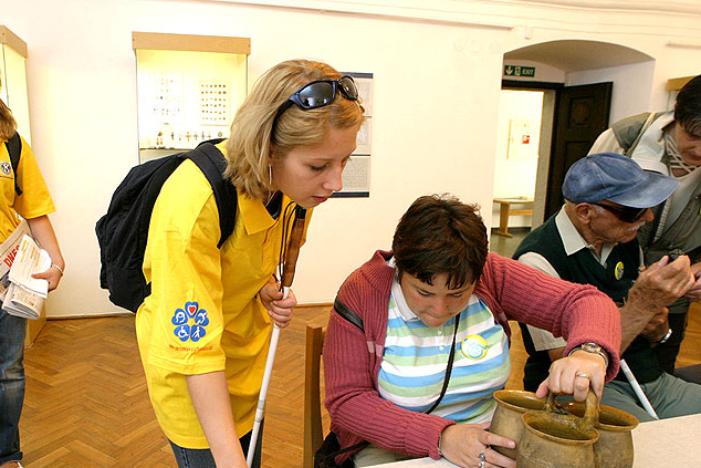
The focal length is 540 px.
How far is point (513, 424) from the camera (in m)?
1.050
